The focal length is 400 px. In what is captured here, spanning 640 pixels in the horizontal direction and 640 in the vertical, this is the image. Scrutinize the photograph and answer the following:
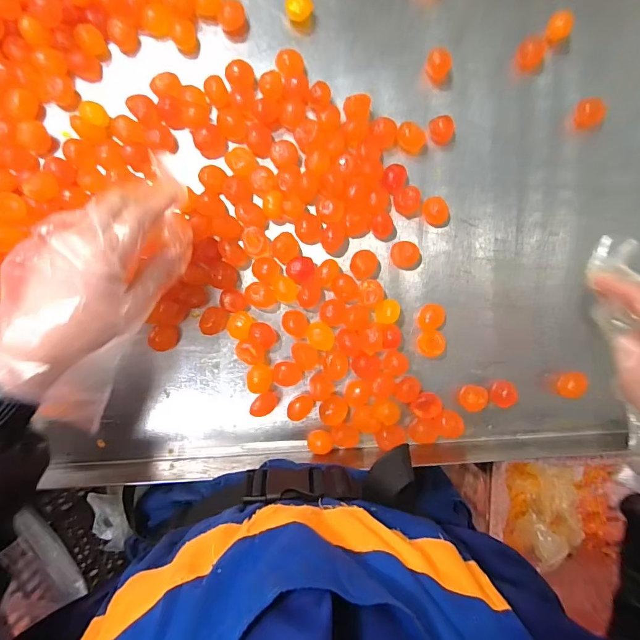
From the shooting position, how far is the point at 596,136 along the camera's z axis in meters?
0.397

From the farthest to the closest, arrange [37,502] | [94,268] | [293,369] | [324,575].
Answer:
[37,502] > [293,369] > [94,268] > [324,575]

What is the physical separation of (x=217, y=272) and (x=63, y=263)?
0.135 meters

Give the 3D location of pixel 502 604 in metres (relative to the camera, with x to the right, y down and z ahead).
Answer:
(0.106, 0.165, 0.234)

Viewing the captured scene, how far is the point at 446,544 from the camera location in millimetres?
260

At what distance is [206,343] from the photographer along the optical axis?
37.1cm

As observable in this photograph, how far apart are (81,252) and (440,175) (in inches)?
12.27

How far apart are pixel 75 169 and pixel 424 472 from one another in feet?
1.363

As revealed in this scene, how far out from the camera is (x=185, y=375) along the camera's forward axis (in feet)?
1.219

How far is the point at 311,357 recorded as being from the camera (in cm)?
36.7

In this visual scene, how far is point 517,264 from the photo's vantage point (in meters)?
0.391

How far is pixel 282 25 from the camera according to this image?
1.241 feet

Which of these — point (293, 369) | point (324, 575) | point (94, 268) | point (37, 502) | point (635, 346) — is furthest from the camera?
point (37, 502)

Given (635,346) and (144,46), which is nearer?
(635,346)

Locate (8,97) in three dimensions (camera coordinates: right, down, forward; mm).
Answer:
(-271, -194, 351)

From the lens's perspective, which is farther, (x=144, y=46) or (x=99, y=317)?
(x=144, y=46)

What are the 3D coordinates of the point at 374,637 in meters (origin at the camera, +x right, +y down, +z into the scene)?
(0.025, 0.146, 0.185)

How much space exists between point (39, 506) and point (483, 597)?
74.2cm

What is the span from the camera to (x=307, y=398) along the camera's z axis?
14.49 inches

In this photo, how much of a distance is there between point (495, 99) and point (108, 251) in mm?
376

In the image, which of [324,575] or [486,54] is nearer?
[324,575]

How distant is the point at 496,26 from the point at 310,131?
22.2 cm

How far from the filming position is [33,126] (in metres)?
0.347
